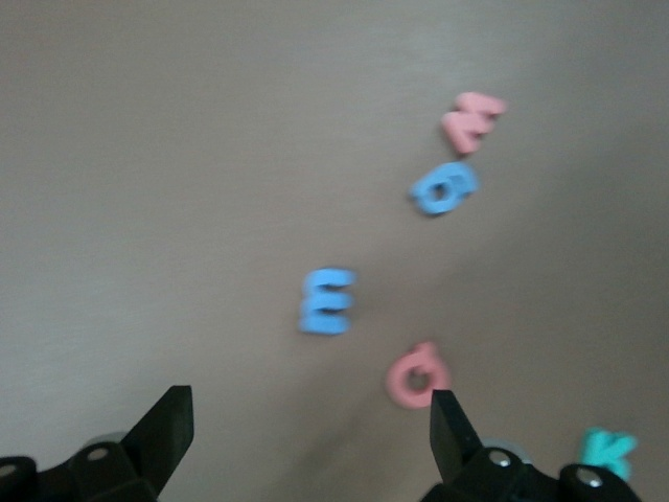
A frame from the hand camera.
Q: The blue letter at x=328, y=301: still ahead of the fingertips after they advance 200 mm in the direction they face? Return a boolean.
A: False
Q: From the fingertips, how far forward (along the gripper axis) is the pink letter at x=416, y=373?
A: 78 mm
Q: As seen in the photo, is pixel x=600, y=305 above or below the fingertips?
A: Above
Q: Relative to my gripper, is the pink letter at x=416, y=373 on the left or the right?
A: Right
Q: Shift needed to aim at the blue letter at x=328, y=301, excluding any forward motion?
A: 5 mm right, 30 mm up
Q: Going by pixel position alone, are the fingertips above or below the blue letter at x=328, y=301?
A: Below
